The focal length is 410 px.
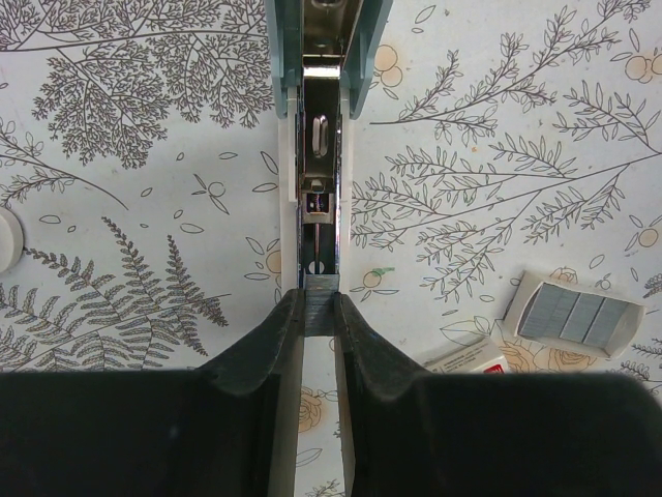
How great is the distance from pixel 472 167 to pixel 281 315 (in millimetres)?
111

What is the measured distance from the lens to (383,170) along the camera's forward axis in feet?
0.567

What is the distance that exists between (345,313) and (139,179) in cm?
10.9

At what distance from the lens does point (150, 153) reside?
166mm

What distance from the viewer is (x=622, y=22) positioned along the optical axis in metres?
0.160

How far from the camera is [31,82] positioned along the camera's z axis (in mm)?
155

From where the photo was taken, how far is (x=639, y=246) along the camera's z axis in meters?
0.190

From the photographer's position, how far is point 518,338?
7.94 inches

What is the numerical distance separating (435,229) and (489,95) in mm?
59

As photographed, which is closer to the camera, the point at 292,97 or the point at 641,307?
the point at 292,97

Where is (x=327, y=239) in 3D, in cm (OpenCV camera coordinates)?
(0.2, -0.5, 15.2)

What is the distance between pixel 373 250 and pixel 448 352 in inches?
2.65

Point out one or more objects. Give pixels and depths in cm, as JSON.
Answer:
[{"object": "stapler", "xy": [321, 155], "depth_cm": 13.3}]

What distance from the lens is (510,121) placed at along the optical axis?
0.555 ft

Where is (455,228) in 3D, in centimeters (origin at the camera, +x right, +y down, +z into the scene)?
(6.0, -1.1, 18.3)

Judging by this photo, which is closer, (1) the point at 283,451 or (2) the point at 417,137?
(1) the point at 283,451

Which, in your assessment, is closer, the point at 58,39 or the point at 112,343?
the point at 58,39

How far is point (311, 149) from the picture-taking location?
0.433 ft
